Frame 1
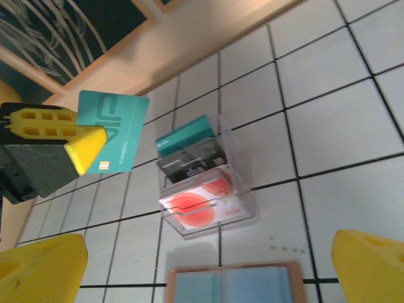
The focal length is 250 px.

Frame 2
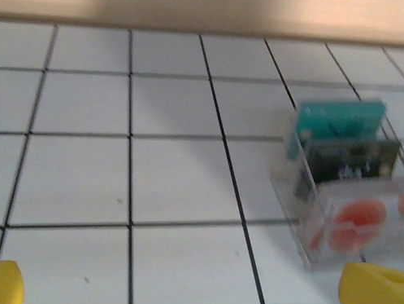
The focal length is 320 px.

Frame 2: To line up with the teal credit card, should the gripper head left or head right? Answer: right
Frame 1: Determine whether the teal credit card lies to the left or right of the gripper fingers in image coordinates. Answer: left
